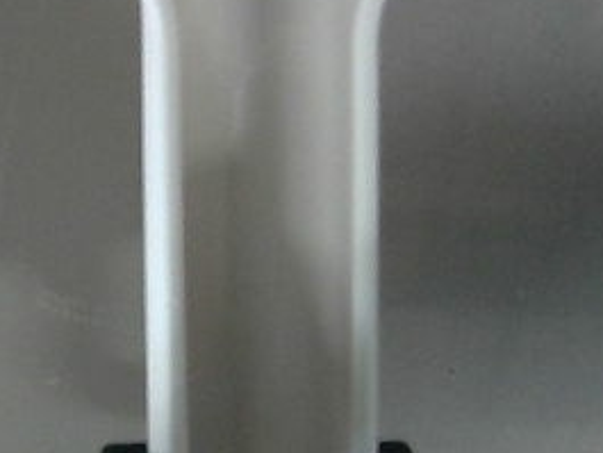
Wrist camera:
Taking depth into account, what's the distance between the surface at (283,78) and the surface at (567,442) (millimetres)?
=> 134 millimetres
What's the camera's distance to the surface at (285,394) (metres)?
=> 0.150 metres
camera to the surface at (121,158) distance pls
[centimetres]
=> 21.4 centimetres
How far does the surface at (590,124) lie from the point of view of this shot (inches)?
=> 8.9 inches
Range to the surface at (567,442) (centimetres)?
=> 24.6 centimetres
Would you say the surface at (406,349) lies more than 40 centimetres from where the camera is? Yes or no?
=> no
